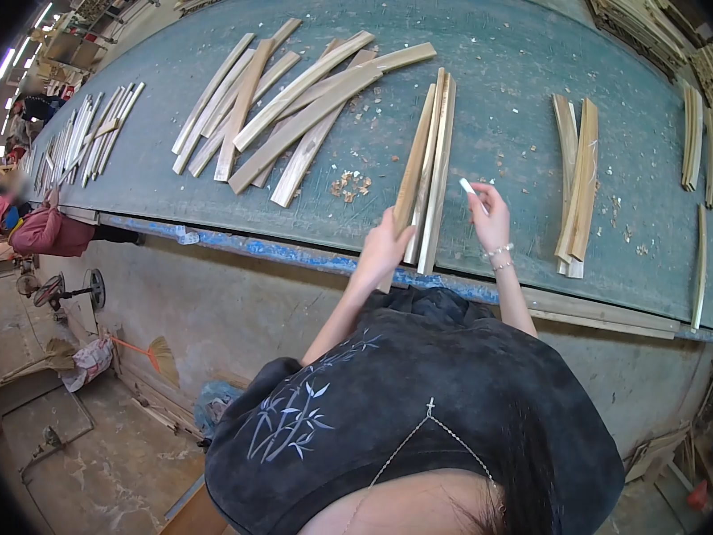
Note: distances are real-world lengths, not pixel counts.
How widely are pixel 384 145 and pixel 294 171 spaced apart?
196 millimetres

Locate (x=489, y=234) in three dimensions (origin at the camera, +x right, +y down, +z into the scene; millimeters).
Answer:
(186, -46, 349)

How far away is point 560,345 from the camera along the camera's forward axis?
1.158 m

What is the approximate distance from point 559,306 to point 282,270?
1.248 m

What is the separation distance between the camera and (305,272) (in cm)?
138.2

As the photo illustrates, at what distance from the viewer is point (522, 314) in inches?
13.14

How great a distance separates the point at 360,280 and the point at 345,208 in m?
0.223

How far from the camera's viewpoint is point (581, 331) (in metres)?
1.202

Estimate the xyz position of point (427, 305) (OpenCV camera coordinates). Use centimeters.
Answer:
(11.0, 5.9, 41.0)

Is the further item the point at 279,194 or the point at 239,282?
the point at 239,282

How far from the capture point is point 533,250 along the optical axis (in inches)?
18.71

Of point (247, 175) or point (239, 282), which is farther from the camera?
point (239, 282)

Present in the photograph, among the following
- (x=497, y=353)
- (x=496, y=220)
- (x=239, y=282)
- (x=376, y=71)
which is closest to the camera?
(x=497, y=353)

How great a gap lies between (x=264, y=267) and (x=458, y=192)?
1166 millimetres

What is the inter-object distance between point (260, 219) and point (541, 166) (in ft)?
2.036

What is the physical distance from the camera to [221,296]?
4.973 ft

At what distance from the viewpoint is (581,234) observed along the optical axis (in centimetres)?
38.6

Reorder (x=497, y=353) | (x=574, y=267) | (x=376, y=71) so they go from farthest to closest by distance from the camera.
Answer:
(x=376, y=71) > (x=574, y=267) > (x=497, y=353)

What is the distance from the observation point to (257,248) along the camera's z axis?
2.022 ft

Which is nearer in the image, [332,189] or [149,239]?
[332,189]

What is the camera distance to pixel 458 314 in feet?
1.361

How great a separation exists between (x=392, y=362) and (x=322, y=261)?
413 mm

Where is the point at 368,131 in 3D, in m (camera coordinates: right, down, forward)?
(0.023, -0.289, 0.529)
